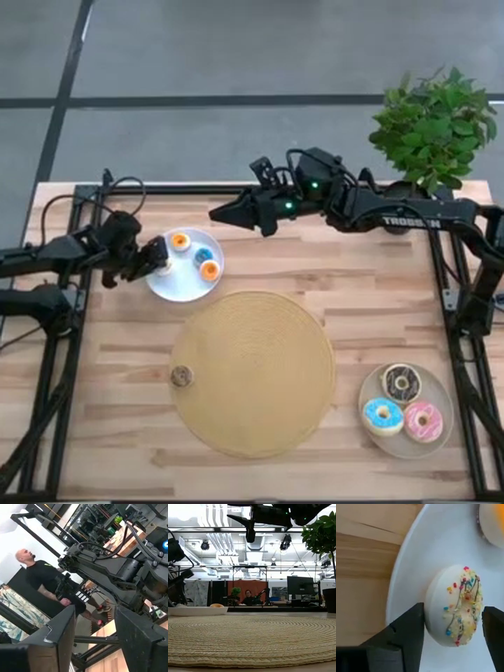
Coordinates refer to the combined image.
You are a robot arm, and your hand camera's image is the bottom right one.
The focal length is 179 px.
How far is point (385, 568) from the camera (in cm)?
10.1
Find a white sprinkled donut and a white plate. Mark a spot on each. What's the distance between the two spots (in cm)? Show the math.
White sprinkled donut: pixel (455, 605), depth ≈ 9.4 cm
White plate: pixel (427, 546), depth ≈ 10.5 cm
Gap in the image plane ≈ 3.7 cm
Depth gap = 10.5 - 9.4 = 1.1 cm
Straight-line distance = √(gap in the image plane² + depth gap²) = √(3.7² + 1.1²) = 3.9 cm
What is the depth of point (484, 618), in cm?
10.1
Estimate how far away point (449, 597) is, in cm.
9.3
